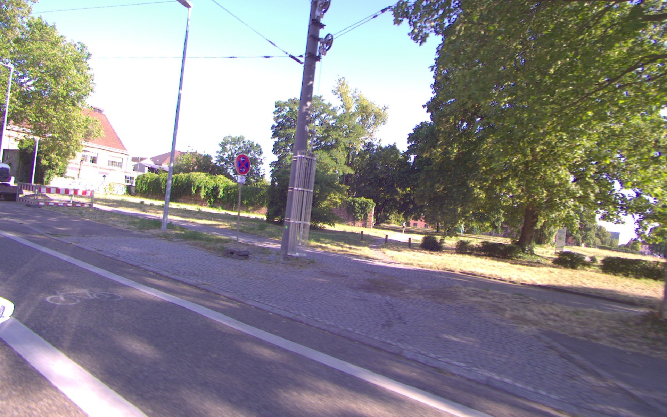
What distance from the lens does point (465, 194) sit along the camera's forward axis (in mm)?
14942

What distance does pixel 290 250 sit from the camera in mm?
10394

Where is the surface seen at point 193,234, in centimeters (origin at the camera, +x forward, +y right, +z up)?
(1288, -532, -60)

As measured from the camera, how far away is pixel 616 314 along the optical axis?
22.4ft

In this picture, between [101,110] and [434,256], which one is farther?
[101,110]

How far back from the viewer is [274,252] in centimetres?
1190

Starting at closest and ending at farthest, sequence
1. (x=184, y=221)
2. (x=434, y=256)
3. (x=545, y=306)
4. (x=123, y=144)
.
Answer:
(x=545, y=306) < (x=434, y=256) < (x=184, y=221) < (x=123, y=144)

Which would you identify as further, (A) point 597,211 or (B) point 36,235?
(A) point 597,211

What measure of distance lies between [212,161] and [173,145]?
52530mm

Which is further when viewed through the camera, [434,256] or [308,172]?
[434,256]

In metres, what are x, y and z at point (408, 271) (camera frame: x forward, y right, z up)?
(10.72, 2.29, -1.61)

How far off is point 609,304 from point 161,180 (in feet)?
180

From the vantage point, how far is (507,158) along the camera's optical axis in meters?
13.9

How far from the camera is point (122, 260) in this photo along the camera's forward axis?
8.06m

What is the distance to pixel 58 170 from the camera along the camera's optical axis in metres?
37.6

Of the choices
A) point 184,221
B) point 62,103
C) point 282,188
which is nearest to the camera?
point 184,221

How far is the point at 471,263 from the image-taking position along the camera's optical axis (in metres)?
13.1

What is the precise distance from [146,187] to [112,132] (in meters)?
26.5

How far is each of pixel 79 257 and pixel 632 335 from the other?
11.0 meters

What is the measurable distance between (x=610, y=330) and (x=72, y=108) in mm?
39091

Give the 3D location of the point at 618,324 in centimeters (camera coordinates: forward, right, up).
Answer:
(619, 512, -184)

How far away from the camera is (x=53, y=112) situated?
29832 mm

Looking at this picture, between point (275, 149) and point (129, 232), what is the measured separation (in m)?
36.7
